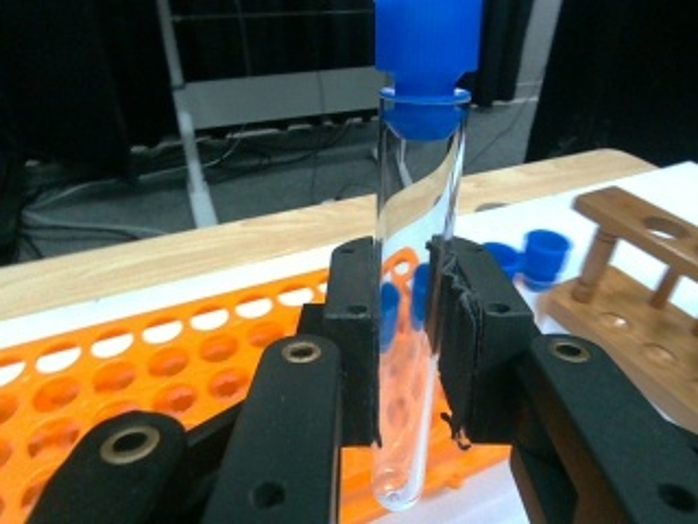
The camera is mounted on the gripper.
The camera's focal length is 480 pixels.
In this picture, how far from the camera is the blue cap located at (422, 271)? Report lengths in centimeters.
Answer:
7.5 centimeters, roughly.
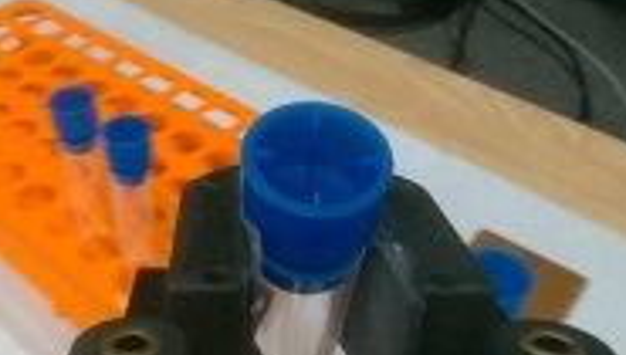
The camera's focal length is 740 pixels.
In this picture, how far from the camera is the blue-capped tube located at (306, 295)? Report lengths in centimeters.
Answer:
8.1 centimeters, roughly.
